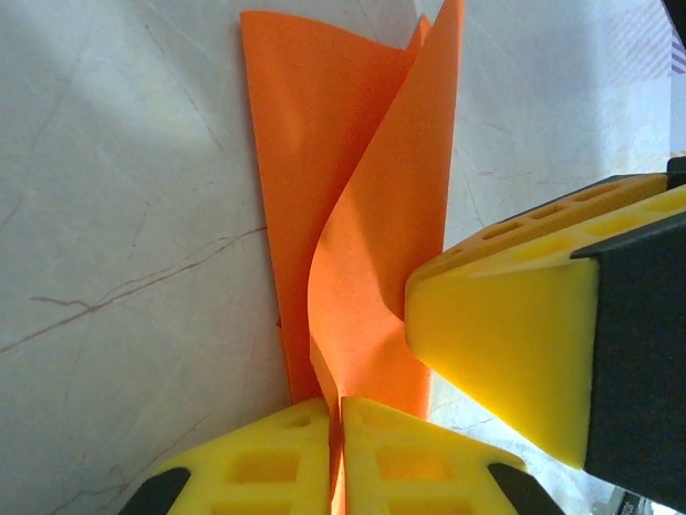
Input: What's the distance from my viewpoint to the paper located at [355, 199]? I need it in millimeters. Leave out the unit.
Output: 93
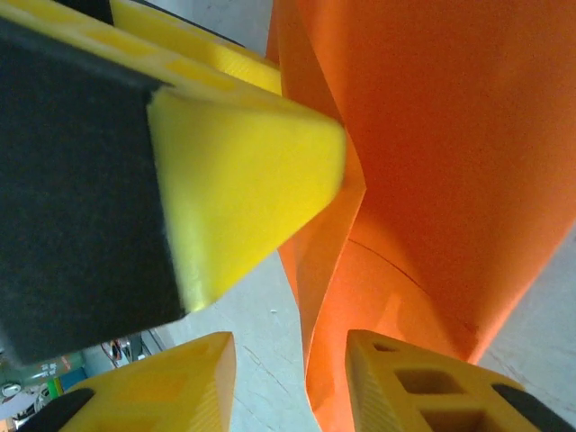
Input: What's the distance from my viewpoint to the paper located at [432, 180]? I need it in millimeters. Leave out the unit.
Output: 81
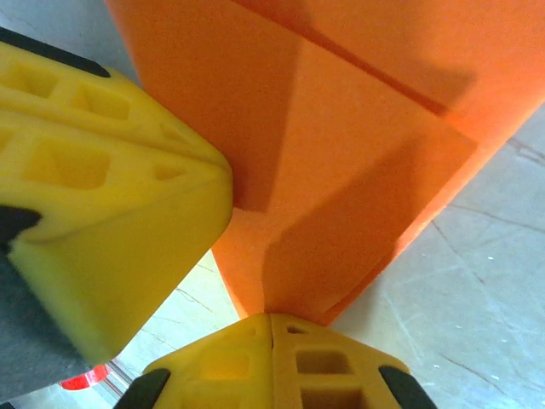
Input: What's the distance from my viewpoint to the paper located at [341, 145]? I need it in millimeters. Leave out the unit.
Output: 56
